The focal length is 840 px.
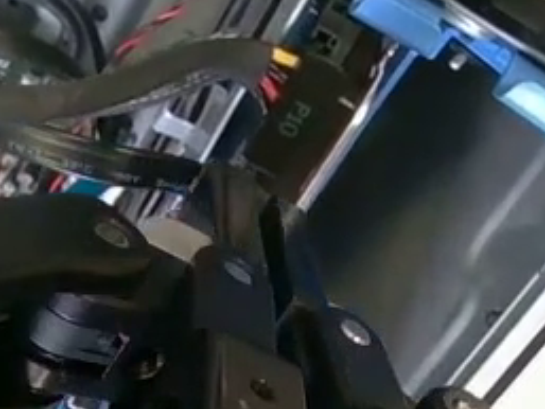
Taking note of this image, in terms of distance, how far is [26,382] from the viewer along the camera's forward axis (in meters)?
0.104

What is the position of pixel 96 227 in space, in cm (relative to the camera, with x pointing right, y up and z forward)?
(-2.4, -0.3, 11.1)

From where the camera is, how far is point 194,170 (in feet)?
0.535

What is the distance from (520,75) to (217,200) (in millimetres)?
60

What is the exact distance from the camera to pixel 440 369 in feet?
0.612

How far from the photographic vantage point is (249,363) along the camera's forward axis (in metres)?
0.096

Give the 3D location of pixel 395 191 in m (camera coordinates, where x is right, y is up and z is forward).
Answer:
(0.036, 0.004, 0.257)

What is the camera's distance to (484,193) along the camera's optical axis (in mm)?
210

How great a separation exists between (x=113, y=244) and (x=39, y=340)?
16 mm

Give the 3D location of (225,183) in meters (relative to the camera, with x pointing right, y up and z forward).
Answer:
(-0.009, 0.004, 0.150)

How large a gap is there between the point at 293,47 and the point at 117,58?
0.149 metres

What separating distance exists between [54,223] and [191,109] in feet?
0.326

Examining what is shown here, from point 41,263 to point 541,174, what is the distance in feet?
0.419

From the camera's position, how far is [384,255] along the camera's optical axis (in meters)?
0.242

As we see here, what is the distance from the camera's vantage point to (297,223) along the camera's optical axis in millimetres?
156

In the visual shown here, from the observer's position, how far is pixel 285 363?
0.330 ft

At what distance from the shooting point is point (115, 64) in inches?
11.47
